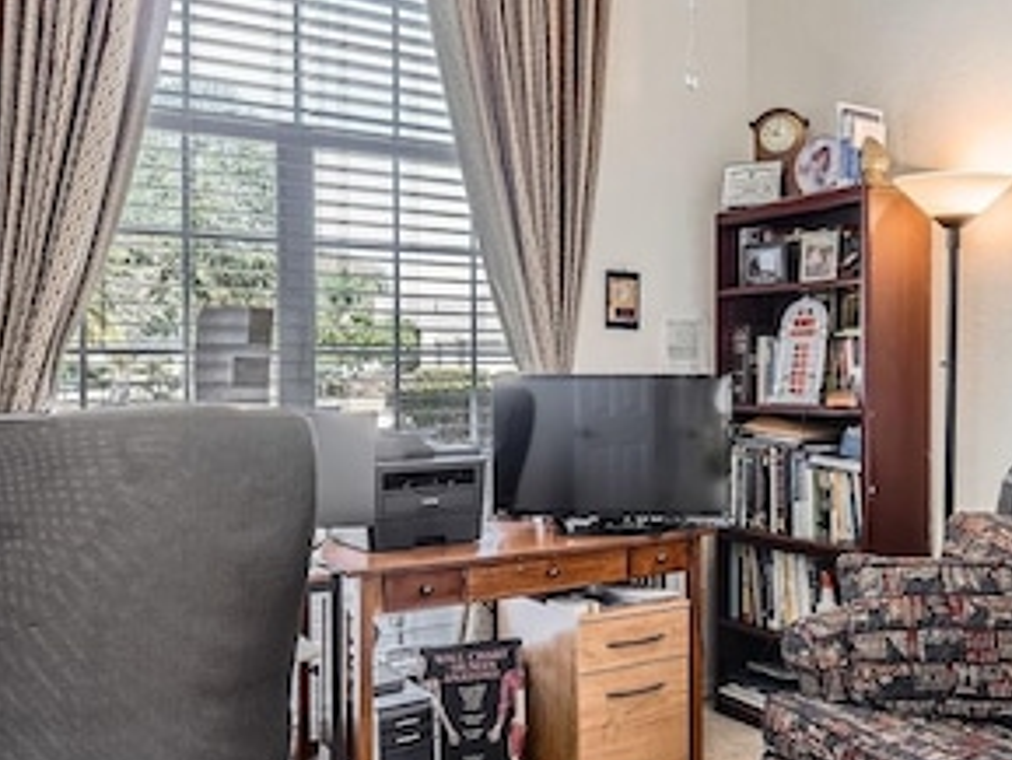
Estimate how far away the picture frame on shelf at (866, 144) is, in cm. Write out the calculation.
Endpoints: (860, 104), (867, 182)
Real span ≈ 26.9 cm
Span in pixels = √((867 − 860)² + (182 − 104)²) = 78 px
Focal length ≈ 1090 px
Distance from the camera = focal length × real span ÷ span in pixels = 1090 × 26.9 ÷ 78 = 375.9 cm
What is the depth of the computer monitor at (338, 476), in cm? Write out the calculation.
Endpoints: (343, 410), (343, 528)
Real span ≈ 32.7 cm
Span in pixels = 528 − 410 = 118 px
Distance from the camera = focal length × real span ÷ span in pixels = 1090 × 32.7 ÷ 118 = 302.1 cm
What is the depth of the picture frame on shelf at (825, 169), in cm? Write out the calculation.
Endpoints: (789, 172), (861, 172)
Real span ≈ 25.3 cm
Span in pixels = 861 − 789 = 72 px
Distance from the camera = focal length × real span ÷ span in pixels = 1090 × 25.3 ÷ 72 = 383.0 cm
